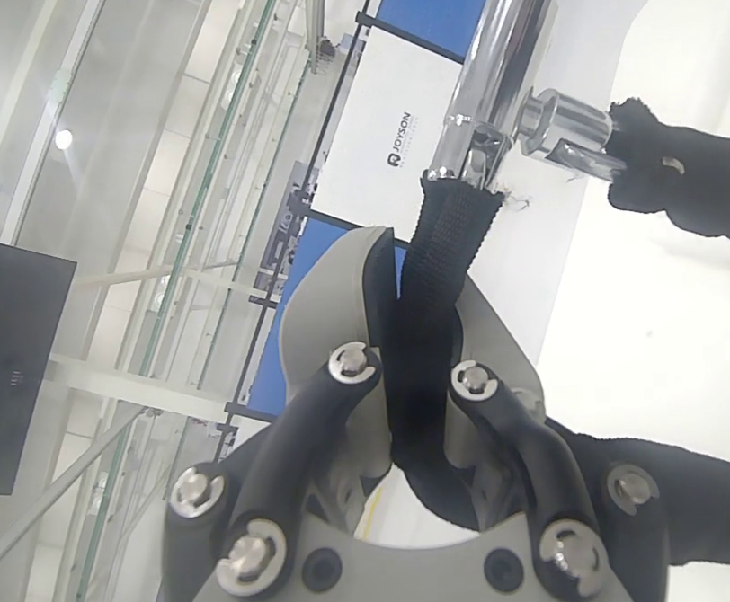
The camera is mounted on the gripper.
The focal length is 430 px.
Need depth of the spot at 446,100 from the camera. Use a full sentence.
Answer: From the viewpoint of this photo, the spot at 446,100 is 2.92 m away.
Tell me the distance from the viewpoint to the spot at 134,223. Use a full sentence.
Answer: Relative to the camera, the spot at 134,223 sits at a depth of 5.59 m.
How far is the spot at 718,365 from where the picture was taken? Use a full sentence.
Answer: The picture puts the spot at 718,365 at a depth of 0.31 m.
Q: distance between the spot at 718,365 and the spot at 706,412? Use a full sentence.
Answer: The spot at 706,412 lies at a distance from the spot at 718,365 of about 0.04 m.
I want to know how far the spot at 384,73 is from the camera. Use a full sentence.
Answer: In camera coordinates, the spot at 384,73 has a depth of 2.80 m.
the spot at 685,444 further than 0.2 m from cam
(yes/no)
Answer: Yes.
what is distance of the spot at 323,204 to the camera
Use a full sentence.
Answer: The depth of the spot at 323,204 is 2.97 m.
